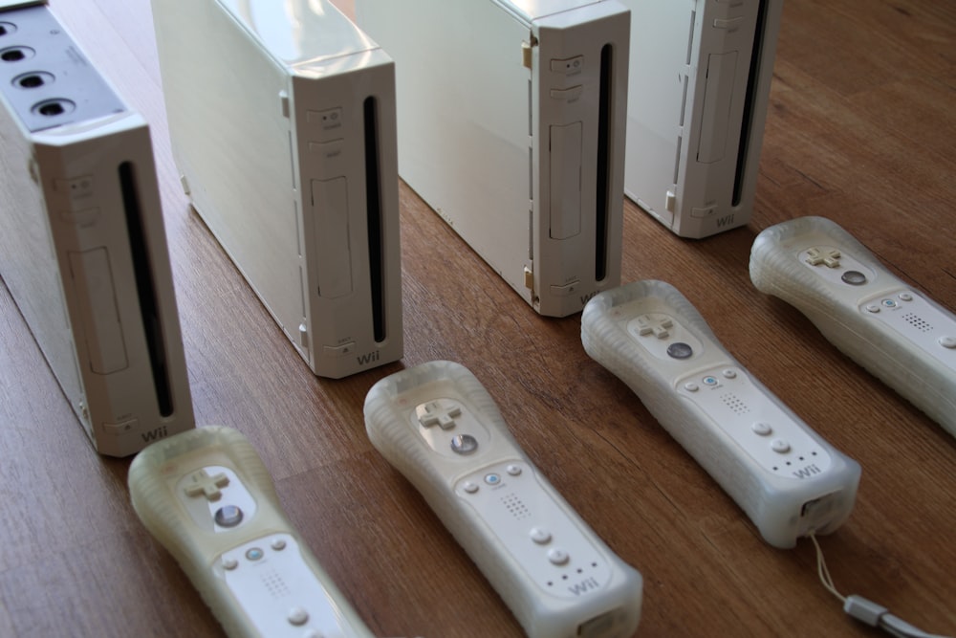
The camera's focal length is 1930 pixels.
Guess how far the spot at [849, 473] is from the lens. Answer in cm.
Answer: 76.0 cm.
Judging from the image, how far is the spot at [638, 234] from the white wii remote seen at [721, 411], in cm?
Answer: 17.9 cm.
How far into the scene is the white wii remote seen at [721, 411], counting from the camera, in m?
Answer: 0.795 m.
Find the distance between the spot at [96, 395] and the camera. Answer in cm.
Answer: 79.0 cm.
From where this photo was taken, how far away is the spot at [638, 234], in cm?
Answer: 95.4 cm.
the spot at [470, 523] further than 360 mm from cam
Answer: Yes.
